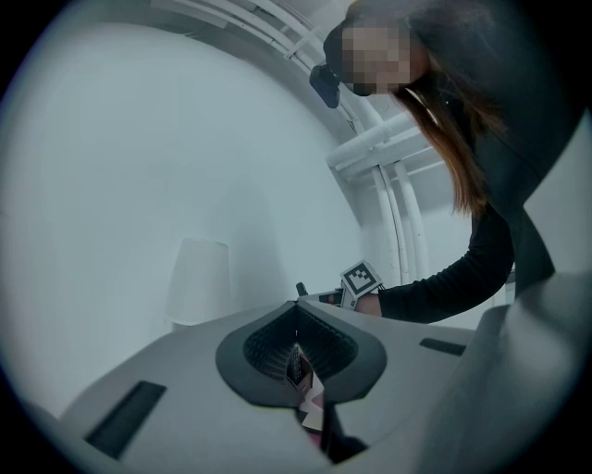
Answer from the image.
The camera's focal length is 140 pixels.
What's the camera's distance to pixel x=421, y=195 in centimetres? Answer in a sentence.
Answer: I'd estimate 90.4 cm.
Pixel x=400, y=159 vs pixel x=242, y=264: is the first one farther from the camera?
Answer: yes
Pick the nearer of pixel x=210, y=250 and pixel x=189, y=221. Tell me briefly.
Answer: Pixel x=210, y=250, by the look of it.
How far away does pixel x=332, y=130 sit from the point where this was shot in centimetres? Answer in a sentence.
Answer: It's 143.9 cm away.
